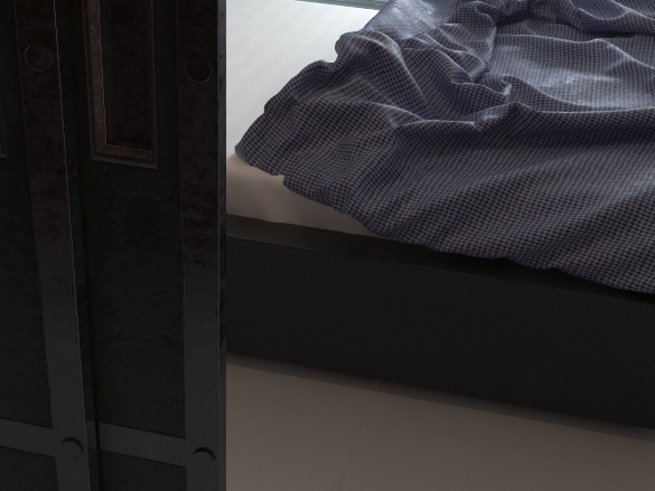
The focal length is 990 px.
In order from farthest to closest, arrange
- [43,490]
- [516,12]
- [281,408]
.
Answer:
[516,12] → [281,408] → [43,490]

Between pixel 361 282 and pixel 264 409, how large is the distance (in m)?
0.35

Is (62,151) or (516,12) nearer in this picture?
(62,151)

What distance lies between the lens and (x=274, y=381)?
2252 mm

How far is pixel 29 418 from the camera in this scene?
998 millimetres

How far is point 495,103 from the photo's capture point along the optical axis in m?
2.35

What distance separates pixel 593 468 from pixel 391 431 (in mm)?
423

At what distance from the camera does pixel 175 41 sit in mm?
794

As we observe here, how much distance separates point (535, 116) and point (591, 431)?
0.70m

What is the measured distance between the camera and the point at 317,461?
2030mm

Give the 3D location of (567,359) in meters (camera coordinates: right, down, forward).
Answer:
(0.50, 0.24, 2.07)

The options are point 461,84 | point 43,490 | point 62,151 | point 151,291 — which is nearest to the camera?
point 62,151

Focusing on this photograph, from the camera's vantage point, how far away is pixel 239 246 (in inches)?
84.5

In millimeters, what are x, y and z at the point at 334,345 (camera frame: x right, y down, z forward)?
(16, 218, 2202)

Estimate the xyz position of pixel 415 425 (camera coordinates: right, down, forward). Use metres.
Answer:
(0.19, 0.38, 2.14)

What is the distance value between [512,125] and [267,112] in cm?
56

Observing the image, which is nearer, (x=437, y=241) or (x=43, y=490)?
(x=43, y=490)

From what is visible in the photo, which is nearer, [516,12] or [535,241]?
[535,241]

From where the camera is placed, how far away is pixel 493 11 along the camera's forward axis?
2.91m

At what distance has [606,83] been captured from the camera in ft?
8.25

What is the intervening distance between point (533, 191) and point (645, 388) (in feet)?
1.54

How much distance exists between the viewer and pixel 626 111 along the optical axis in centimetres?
220

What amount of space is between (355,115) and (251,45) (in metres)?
0.91
